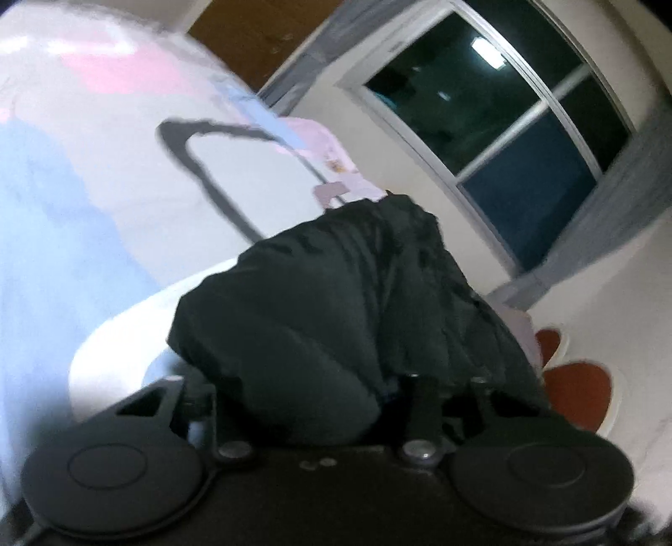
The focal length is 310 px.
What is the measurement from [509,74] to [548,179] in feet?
2.172

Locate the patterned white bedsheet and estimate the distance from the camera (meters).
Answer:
(126,176), 0.156 meters

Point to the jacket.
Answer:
[319, 302]

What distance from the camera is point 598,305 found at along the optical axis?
4.647 ft

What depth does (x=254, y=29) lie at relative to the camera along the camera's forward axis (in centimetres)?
137.5

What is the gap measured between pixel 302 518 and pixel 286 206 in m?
0.263

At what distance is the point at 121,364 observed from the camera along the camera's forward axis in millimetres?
98

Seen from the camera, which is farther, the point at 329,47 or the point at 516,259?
the point at 516,259

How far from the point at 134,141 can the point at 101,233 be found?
102 millimetres

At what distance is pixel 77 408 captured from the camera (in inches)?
2.97

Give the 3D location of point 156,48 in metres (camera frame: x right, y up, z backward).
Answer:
(-0.259, 0.357, -0.306)

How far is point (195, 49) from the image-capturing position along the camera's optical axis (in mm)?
416

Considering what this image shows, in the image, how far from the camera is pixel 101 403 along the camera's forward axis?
0.274ft

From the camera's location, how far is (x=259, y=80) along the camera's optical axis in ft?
4.938

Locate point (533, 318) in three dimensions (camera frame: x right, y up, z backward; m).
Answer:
(1.291, -0.189, -1.689)

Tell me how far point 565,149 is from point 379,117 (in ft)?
3.776

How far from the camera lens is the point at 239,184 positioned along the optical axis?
24.4cm

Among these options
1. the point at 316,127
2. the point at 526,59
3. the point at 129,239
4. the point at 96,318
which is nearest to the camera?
the point at 96,318

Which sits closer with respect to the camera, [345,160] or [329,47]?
[345,160]
